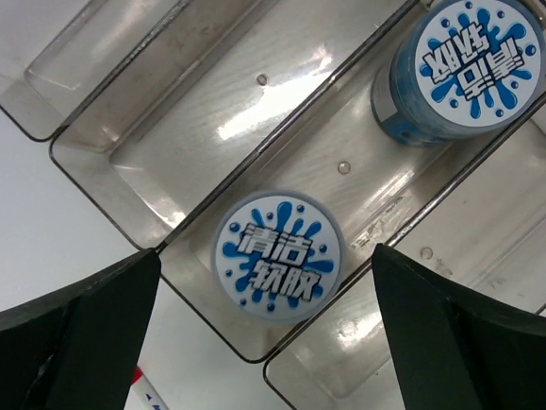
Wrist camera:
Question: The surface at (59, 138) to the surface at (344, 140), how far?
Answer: around 6.5 inches

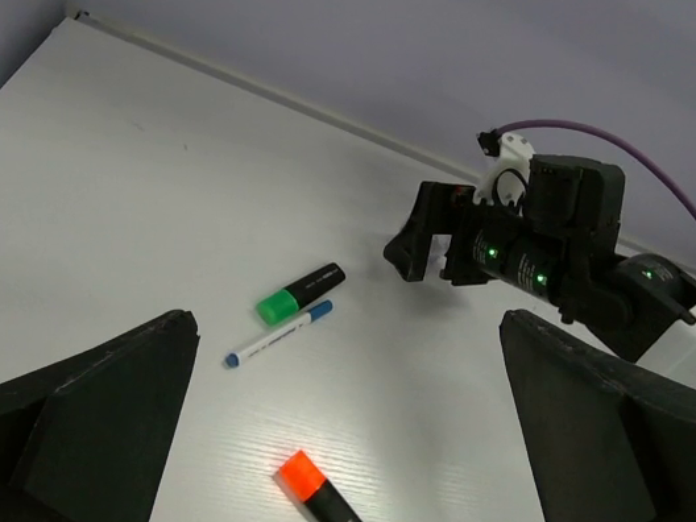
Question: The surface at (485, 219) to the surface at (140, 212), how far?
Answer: around 12.9 inches

